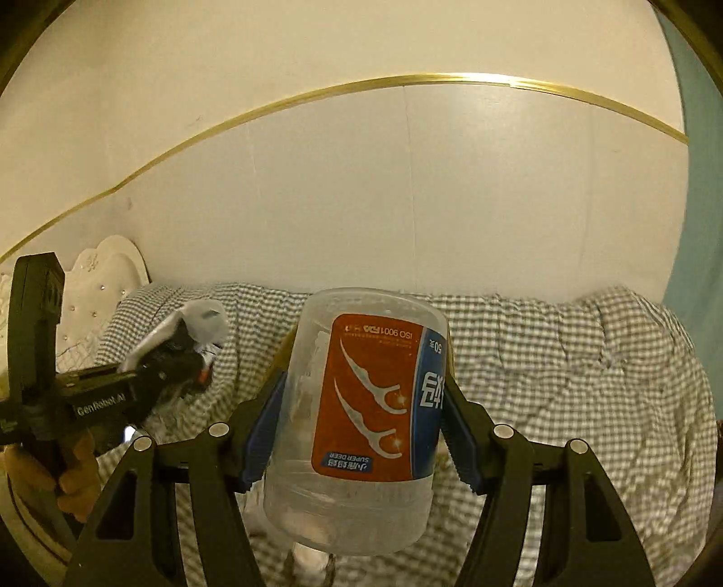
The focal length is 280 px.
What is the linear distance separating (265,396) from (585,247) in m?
0.654

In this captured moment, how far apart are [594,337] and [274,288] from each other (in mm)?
804

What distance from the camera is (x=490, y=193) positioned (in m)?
0.473

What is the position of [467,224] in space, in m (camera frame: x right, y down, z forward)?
(0.221, -0.157, 0.522)

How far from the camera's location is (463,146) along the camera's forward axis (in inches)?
17.38

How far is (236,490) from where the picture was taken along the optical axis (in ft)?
0.210

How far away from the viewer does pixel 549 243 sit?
1.574ft

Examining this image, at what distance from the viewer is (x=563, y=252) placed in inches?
18.73

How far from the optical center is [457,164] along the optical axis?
1.524ft

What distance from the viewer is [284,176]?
58.3cm

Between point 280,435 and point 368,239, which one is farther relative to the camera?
point 368,239

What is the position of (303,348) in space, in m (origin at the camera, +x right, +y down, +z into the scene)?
(-0.020, 0.017, 0.102)

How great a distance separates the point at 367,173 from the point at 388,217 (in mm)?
102

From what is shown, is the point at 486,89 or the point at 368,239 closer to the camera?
the point at 486,89

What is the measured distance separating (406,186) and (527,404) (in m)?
0.476

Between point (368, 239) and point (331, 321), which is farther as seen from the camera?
point (368, 239)

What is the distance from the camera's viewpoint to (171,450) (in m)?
0.068
